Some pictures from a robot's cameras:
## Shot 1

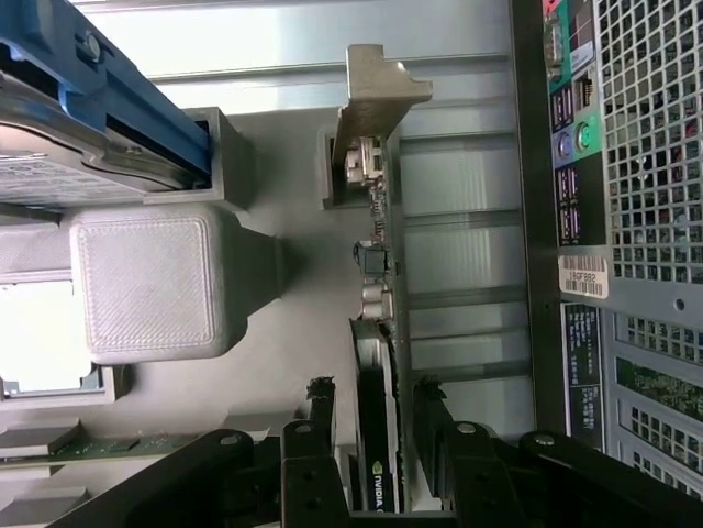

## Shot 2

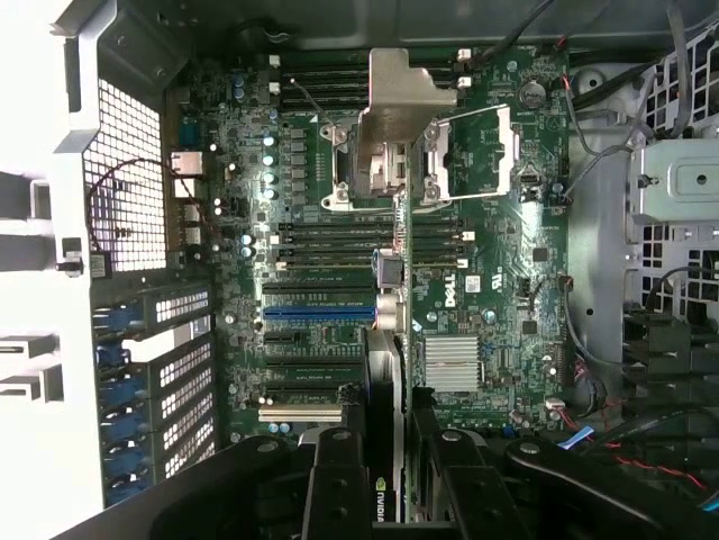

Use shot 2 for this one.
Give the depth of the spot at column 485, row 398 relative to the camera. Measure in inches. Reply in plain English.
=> It's roughly 14.1 inches from the lens.
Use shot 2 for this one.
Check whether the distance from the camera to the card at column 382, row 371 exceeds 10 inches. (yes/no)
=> No.
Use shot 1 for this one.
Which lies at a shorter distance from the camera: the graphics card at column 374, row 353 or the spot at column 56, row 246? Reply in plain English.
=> The graphics card at column 374, row 353 is in front.
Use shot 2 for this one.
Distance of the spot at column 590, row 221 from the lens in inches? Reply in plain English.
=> Looks like 14.1 inches.
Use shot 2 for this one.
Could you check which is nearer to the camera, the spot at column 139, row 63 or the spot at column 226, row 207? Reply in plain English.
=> That's the spot at column 139, row 63.
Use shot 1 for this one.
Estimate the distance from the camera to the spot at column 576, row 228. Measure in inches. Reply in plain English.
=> Looks like 7.5 inches.
